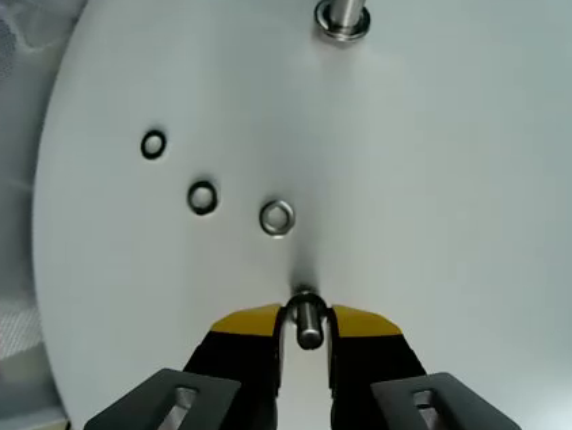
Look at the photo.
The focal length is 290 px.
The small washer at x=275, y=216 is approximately 2 cm in width.
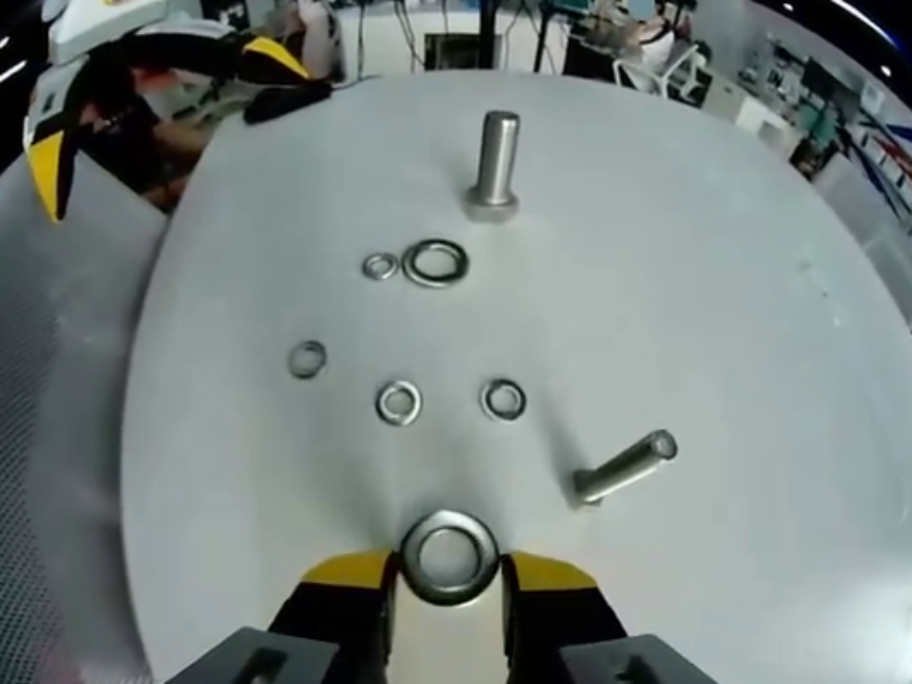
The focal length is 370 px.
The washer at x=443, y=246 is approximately 3 cm in width.
